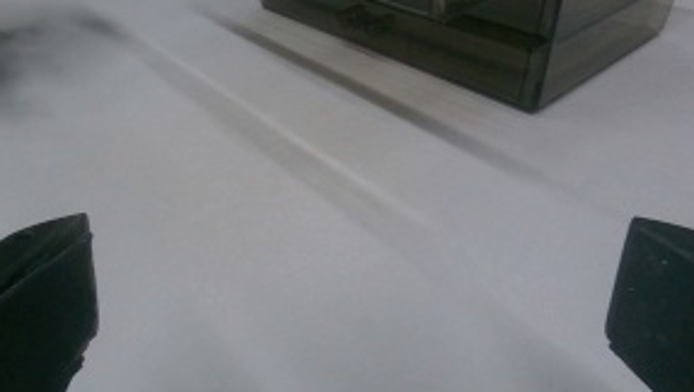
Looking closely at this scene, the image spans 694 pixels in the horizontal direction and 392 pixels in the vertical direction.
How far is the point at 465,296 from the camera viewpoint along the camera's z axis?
0.18 m

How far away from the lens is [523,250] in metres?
0.20

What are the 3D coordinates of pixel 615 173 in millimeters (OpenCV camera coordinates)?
(113, -10, 234)

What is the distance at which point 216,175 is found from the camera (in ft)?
0.79

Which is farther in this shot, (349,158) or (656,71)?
(656,71)

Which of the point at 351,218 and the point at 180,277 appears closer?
the point at 180,277

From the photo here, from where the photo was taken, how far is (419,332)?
172 millimetres

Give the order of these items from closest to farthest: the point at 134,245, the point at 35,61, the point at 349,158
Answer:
the point at 134,245 → the point at 349,158 → the point at 35,61

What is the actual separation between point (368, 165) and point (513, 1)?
0.10m

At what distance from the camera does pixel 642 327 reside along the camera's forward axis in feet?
0.29

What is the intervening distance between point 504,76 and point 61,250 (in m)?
0.24

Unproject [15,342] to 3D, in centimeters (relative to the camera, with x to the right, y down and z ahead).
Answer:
(-4.2, 1.9, 6.2)

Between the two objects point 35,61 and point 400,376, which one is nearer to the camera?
point 400,376

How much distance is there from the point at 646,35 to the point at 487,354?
0.811ft

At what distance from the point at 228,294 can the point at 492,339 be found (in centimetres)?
9.0

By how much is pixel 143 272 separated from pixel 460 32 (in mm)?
196

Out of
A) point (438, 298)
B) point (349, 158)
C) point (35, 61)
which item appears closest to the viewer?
point (438, 298)

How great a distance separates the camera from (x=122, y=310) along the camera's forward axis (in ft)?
0.59

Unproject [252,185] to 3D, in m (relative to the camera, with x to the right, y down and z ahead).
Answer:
(-0.042, -0.005, 0.233)

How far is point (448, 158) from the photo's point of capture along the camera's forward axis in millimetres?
245

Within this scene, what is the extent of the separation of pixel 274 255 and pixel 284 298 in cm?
2.2

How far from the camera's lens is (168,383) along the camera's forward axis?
15.7 cm

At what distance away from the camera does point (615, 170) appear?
0.23 meters
